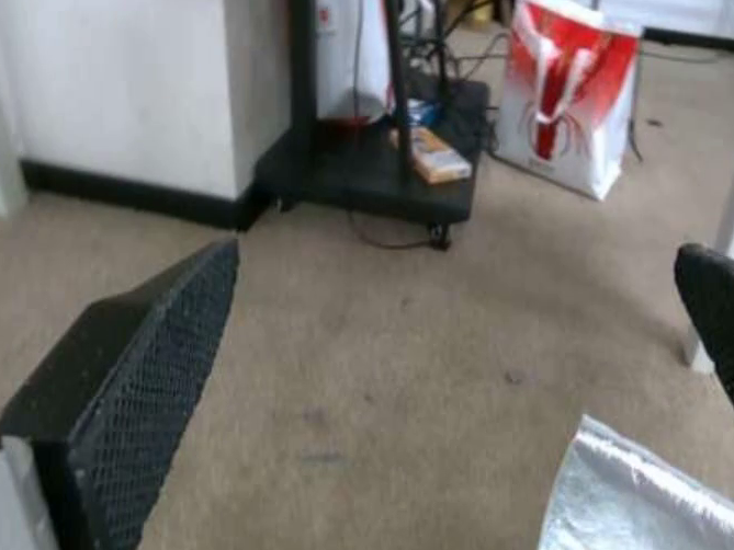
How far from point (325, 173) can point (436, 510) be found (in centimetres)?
56.0

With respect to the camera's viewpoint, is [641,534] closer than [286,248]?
Yes

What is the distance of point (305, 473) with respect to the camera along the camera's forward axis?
24.62 inches

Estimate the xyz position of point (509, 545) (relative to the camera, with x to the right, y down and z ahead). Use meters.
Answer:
(0.151, 0.213, 0.560)

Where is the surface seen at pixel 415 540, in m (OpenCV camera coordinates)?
(0.052, 0.208, 0.564)

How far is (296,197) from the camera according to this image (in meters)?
1.01

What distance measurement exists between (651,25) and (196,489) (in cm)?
264.8

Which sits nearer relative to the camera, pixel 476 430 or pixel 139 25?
pixel 476 430

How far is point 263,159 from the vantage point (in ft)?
3.44

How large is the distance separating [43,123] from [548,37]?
3.337 feet

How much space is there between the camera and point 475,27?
2.24m

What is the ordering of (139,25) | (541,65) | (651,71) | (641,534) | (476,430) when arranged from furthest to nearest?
(651,71) → (541,65) → (139,25) → (476,430) → (641,534)

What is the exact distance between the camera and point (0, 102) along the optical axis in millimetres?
966

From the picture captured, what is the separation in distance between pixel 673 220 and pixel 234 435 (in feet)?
3.20

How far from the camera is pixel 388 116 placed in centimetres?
120.1

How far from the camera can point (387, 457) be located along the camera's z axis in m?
0.64

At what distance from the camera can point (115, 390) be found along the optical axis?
7.6 centimetres

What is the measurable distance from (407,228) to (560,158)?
0.41 meters

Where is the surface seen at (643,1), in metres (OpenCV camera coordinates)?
(1.334, -0.988, 2.406)

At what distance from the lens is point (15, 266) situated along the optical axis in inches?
35.51

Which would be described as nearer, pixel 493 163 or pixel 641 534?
pixel 641 534

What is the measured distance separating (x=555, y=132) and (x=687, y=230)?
0.32 metres

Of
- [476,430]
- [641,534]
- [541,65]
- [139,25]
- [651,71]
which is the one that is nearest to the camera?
[641,534]
